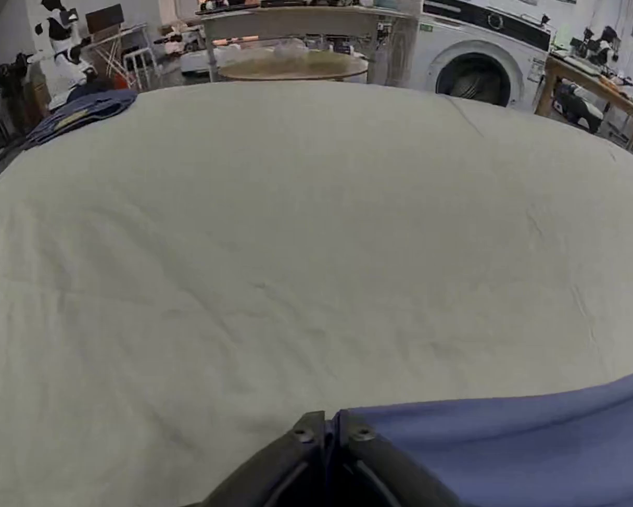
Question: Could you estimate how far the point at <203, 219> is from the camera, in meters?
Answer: 0.273

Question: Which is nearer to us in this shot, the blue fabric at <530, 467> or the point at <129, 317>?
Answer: blue fabric at <530, 467>

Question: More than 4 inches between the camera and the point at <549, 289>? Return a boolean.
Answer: true

